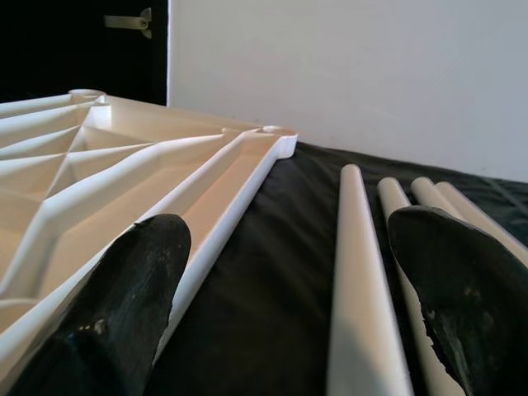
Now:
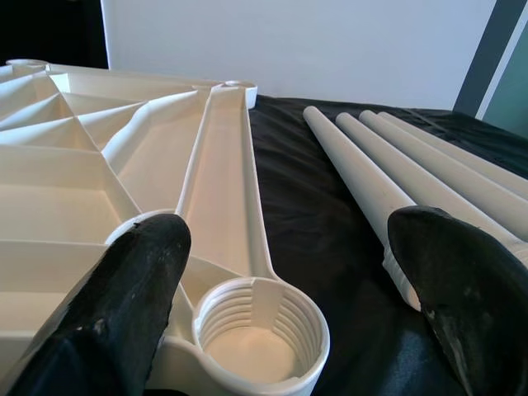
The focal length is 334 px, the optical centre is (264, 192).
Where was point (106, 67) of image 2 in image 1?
[164, 103]
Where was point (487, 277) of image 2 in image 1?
on the gripper
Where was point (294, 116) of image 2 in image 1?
[330, 174]
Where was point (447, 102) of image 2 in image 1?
out of view
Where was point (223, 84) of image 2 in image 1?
[260, 129]
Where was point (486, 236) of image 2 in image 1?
on the gripper
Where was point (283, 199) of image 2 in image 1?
[245, 286]
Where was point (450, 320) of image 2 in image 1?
on the gripper
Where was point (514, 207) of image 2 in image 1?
out of view
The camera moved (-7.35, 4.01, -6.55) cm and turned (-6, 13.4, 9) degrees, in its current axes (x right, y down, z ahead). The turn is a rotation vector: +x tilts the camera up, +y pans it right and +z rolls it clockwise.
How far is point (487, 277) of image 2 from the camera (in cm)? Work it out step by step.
Match in image 1: it moves with the camera, so can't triangulate
Estimated depth ≈ 6.5 cm
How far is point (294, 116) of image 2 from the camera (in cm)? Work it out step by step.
Match in image 1: (330, 174)
Lens distortion: small
Corrected for the turn = (330, 174) rotated by (6, -13.4, -9) degrees = (245, 135)
Disparity in x = 245 - 294 = -49 px
Pixels from centre = 245 - 264 = -19 px
Depth = (focal length * move right - pixels from centre * move ahead) / disparity = (334 * (-7.35) - (-19) * (-6.55)) / (-49) = (-2454.9 - 124.45) / (-49) = -2579.35 / (-49) = 52.6 cm
